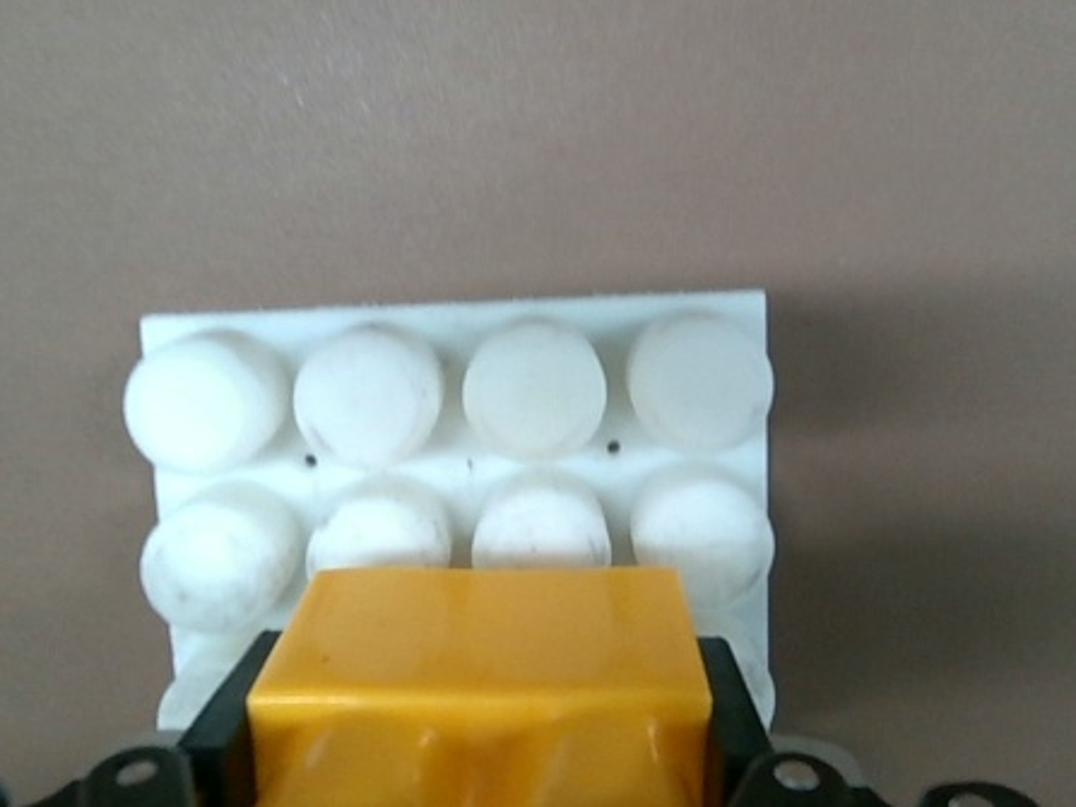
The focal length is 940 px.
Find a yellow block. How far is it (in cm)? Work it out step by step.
Position in the image: (465, 728)
Endpoints: (253, 729), (706, 729)
Size in pixels = 706 − 253 = 453 px
Physical size ≈ 6.0 cm
Distance from the camera = focal length × physical size ÷ size in pixels = 940 × 6.0 ÷ 453 = 12.5 cm
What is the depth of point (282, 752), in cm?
12.3
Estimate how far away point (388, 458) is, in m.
0.178
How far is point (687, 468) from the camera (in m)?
0.188
